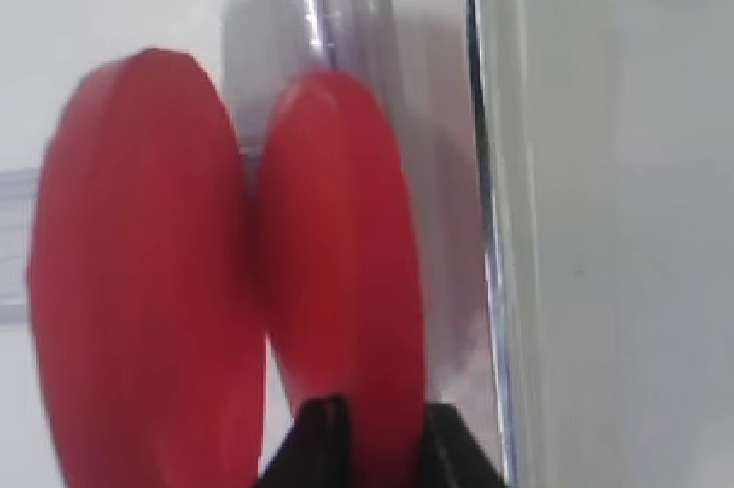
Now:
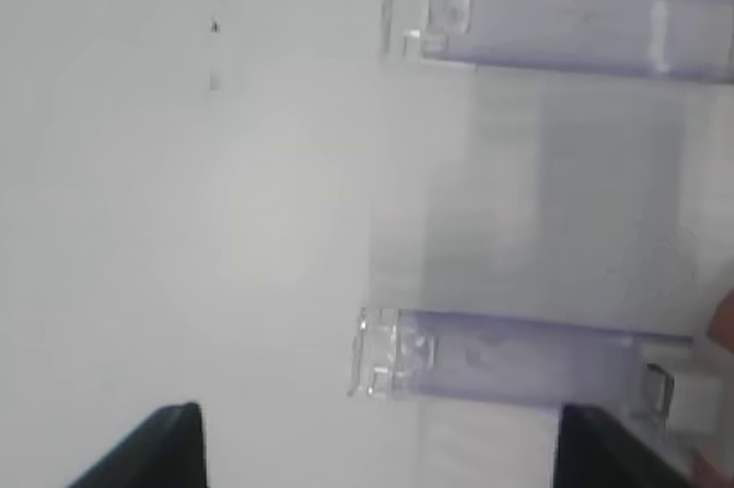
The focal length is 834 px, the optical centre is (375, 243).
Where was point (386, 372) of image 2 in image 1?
out of view
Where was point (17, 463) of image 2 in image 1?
out of view
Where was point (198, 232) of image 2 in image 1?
out of view
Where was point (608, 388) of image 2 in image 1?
out of view
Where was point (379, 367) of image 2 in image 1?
out of view
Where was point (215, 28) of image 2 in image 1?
out of view
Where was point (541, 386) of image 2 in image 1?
out of view
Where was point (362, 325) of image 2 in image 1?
out of view
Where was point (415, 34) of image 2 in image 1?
out of view
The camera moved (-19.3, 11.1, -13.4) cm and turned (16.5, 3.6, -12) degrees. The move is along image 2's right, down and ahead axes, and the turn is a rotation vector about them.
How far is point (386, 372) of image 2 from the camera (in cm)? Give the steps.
Match in image 1: out of view, so can't triangulate
Estimated depth ≈ 32.3 cm
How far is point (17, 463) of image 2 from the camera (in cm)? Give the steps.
Match in image 1: out of view, so can't triangulate
Estimated depth ≈ 33.6 cm
